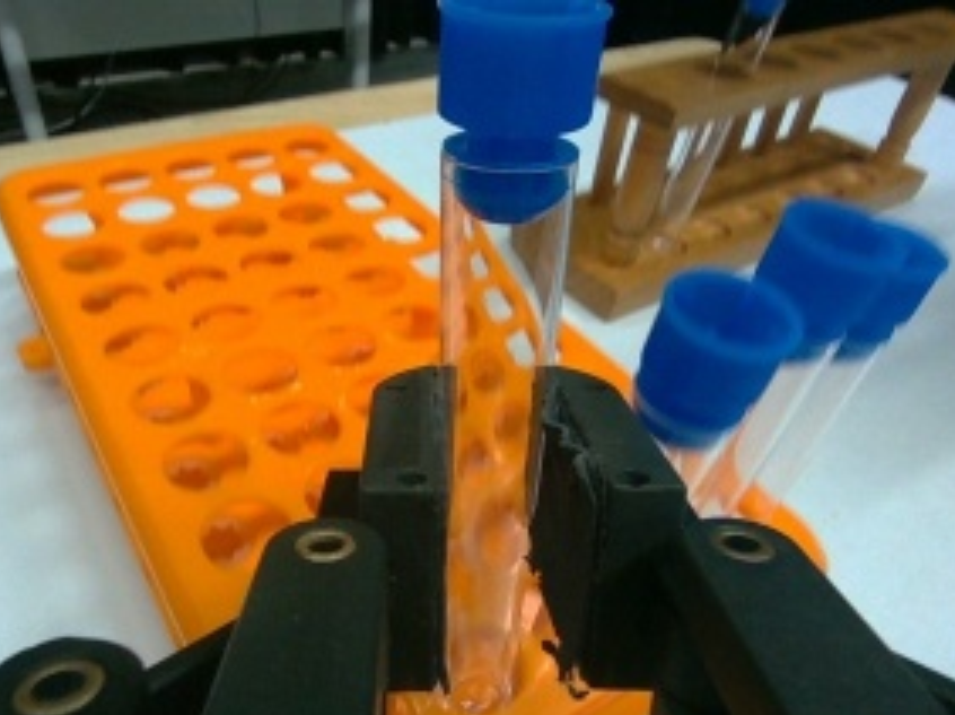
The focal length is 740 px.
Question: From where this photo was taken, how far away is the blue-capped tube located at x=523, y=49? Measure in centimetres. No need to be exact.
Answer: 6 centimetres

